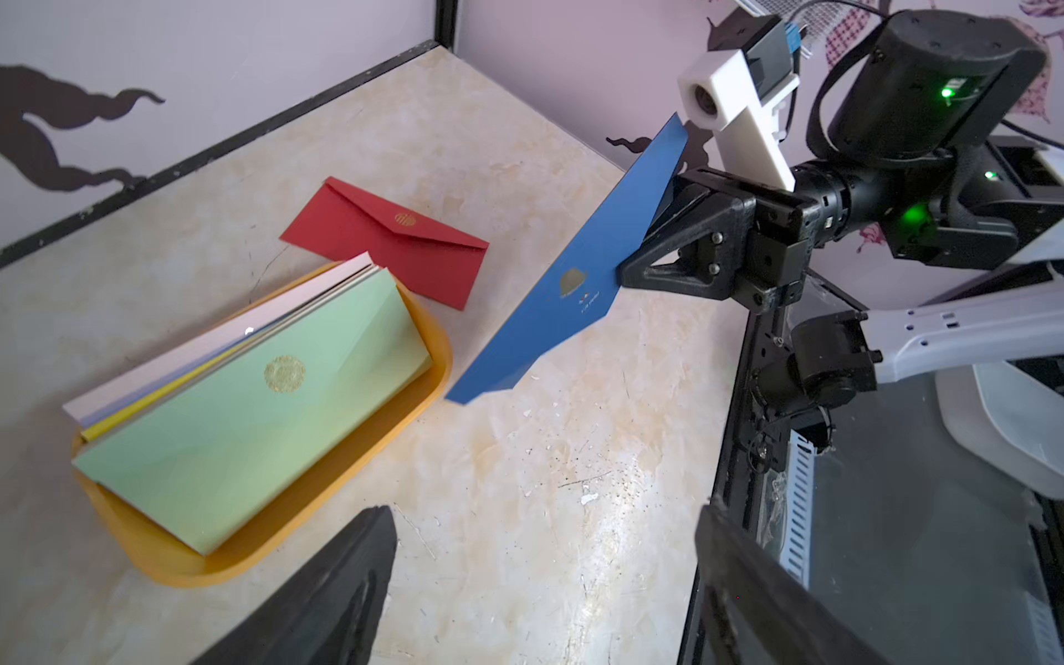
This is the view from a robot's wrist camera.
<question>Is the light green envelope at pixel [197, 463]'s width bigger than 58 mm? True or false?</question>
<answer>True</answer>
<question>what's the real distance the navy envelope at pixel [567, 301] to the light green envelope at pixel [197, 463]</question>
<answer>285 mm</answer>
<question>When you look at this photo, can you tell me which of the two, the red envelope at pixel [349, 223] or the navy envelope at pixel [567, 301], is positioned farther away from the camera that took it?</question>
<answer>The red envelope</answer>
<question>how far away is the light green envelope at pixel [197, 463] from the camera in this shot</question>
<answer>265 mm</answer>
